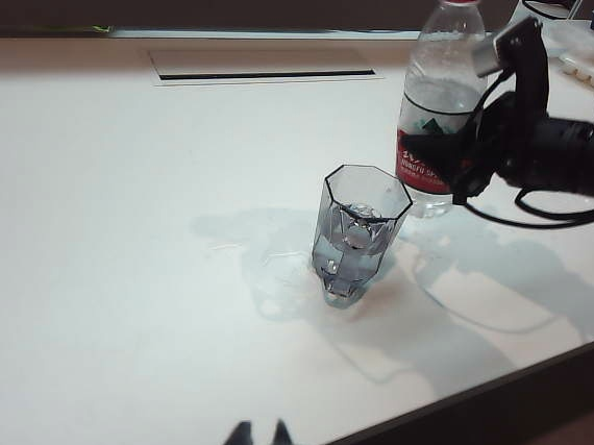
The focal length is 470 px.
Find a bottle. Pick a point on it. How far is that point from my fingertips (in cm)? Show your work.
Where the fingertips would meet: pixel (262, 441), depth ≈ 9.5 cm
Bottle: pixel (444, 89), depth ≈ 39.0 cm
Ahead = object depth − fingertip depth = 39.0 − 9.5 = 29.5 cm
Right of the fingertips ≈ 12.1 cm
Down from the fingertips ≈ -17.1 cm
Distance = √(ahead² + right² + down²) = √(29.5² + 12.1² + (-17.1)²) = 36.2 cm
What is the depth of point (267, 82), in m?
0.750
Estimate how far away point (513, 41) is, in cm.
34.2
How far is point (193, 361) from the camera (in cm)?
39.2
